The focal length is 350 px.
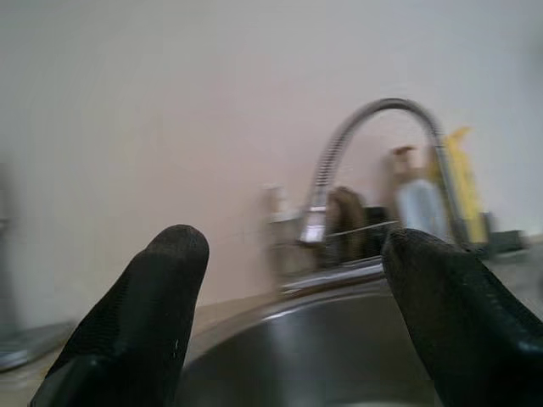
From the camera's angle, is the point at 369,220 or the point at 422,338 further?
the point at 369,220

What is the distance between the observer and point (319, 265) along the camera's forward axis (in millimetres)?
527

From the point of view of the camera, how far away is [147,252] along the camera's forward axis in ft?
0.27

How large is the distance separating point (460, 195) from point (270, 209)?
0.28 m

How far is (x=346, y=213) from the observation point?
512 mm

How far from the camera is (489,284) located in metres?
0.07

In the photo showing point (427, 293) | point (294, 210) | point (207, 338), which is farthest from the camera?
point (294, 210)

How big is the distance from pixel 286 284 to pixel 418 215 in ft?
0.73

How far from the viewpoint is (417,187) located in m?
0.49

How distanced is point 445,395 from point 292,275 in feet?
1.56

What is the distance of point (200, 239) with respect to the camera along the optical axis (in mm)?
101

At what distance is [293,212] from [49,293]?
0.57 meters

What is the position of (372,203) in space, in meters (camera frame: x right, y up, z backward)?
(0.157, 0.000, -0.549)

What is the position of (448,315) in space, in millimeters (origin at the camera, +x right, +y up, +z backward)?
(35, -23, -69)

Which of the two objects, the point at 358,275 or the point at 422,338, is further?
the point at 358,275

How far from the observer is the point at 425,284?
0.260 feet

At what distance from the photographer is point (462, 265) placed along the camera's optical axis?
7.0 centimetres

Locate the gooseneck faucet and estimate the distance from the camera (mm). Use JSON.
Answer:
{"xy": [327, 164], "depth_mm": 390}
